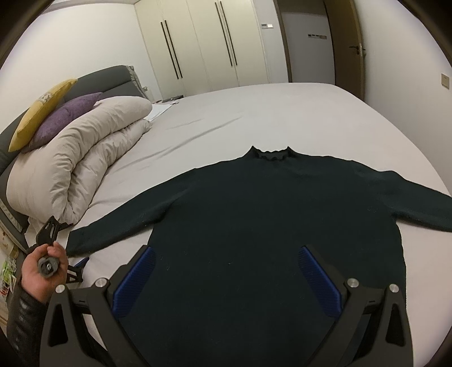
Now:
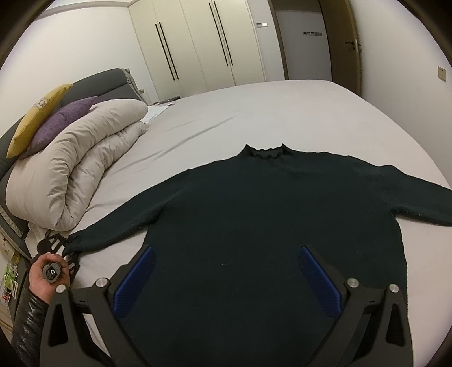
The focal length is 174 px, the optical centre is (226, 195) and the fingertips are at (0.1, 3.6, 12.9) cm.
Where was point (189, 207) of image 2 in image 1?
[195, 206]
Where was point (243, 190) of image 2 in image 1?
[249, 190]
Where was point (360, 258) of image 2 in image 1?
[360, 259]
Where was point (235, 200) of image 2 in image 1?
[241, 200]
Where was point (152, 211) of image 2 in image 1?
[158, 210]
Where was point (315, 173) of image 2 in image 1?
[319, 176]
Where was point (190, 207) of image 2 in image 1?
[196, 206]
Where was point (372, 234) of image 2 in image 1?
[372, 236]
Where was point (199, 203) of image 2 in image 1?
[205, 202]
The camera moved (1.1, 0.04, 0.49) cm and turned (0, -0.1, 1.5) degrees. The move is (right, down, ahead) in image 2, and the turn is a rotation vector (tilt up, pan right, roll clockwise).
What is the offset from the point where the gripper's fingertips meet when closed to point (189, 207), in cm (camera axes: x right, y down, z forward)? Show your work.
Same point in image 1: (195, 206)
Lens distortion: small
Without the rotation = (195, 206) rotated by (0, 0.1, -1.5) degrees = (196, 207)
Shift in x = 196 - 189 = 7 px, too small to triangulate
Depth by eye ≈ 31.3 cm
Right of the camera ≈ -6.8 cm
Down from the camera ≈ 2.1 cm
From the fingertips = (right, down, depth) - fingertips = (-6.8, 2.1, 31.3) - (0.1, 3.6, 12.9) = (-6.9, -1.5, 18.4) cm
Between the fingers? no
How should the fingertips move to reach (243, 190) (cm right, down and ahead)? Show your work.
Same point in image 1: (249, 190)
Lens distortion: small
Without the rotation = (249, 190) rotated by (0, 0.1, -1.5) degrees = (249, 189)
Shift in x = 249 - 243 = 6 px, too small to triangulate
Depth by eye ≈ 30.9 cm
Right of the camera = (x - centre x) · depth / focal length = (243 - 226) · 30.9 / 174 = 3.0 cm
Down from the camera = (y - centre y) · depth / focal length = (190 - 195) · 30.9 / 174 = -0.9 cm
From the fingertips = (right, down, depth) - fingertips = (3.0, -0.9, 30.9) - (0.1, 3.6, 12.9) = (2.9, -4.5, 18.0) cm
Between the fingers? no
